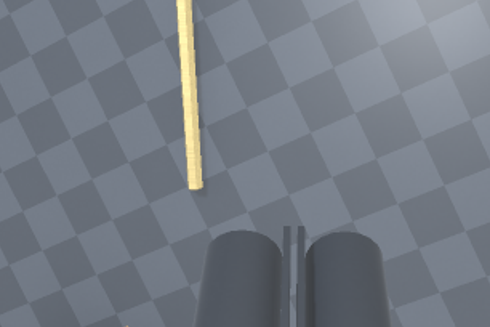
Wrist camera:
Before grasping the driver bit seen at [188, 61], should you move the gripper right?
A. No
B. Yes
A. No
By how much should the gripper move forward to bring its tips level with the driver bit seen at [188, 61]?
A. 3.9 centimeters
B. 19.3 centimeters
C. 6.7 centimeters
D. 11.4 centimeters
C. 6.7 centimeters
